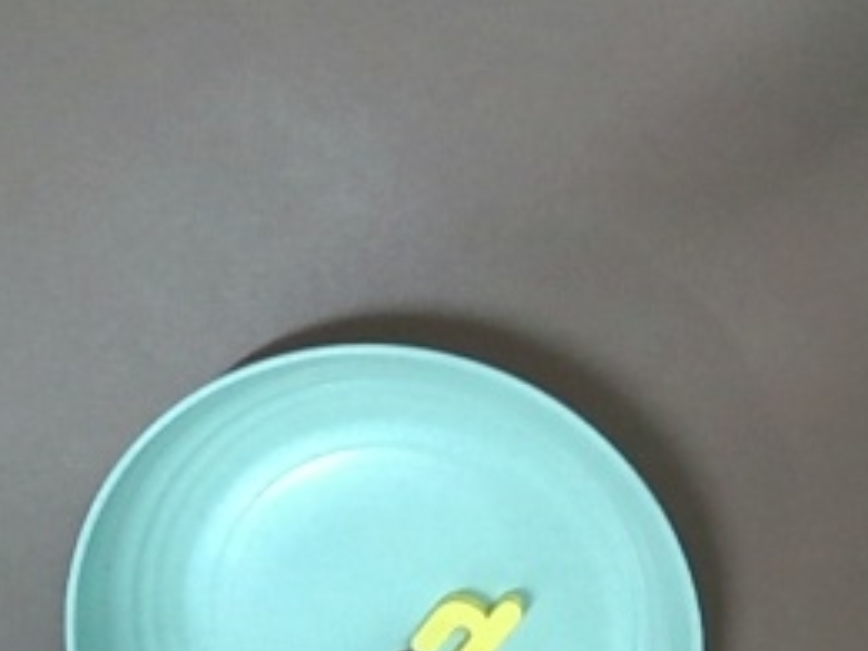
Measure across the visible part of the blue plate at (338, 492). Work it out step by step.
Actual size ~ 19.7 cm
Edge pixels: (68, 640), (699, 640)
Size in the image = 699 - 68 = 631 px
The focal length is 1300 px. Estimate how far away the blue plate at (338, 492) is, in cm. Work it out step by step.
Distance from the camera = focal length * actual size / size in the image = 1300 * 19.7 / 631 = 40.6 cm
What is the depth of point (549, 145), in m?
0.392
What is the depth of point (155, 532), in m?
0.413
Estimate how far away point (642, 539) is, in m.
0.399
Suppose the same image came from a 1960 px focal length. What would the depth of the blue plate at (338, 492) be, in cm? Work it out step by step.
Distance from the camera = focal length * actual size / size in the image = 1960 * 19.7 / 631 = 61.2 cm
